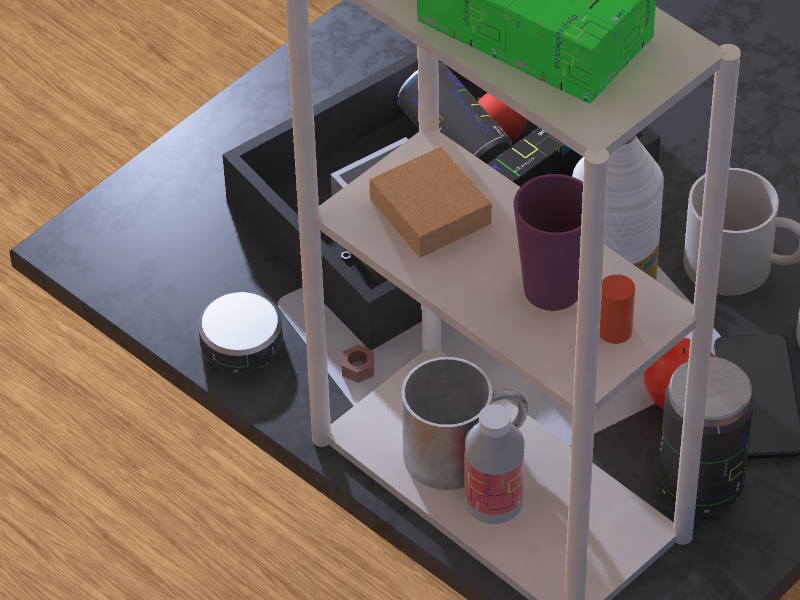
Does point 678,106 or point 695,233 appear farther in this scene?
point 678,106

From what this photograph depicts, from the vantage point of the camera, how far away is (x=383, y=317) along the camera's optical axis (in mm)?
2962

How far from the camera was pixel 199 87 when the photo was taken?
434.1 centimetres

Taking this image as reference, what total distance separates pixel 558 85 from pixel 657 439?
68.5 cm

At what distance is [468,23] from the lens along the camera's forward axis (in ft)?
7.633

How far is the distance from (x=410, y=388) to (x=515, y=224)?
0.851ft

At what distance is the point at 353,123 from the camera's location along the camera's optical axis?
3154mm

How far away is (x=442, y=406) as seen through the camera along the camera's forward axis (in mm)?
2888

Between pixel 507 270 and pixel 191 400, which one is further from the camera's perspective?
pixel 191 400

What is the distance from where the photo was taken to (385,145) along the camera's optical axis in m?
3.173

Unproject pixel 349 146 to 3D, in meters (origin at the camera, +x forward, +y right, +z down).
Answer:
(3.173, -0.055, -0.167)

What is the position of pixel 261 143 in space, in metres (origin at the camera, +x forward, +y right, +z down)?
(3.078, -0.146, -0.165)

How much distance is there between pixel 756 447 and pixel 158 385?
1276mm

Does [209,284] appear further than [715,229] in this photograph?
Yes

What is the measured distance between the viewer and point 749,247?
2976mm

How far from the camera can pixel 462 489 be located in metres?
2.853

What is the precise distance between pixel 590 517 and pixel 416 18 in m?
0.658

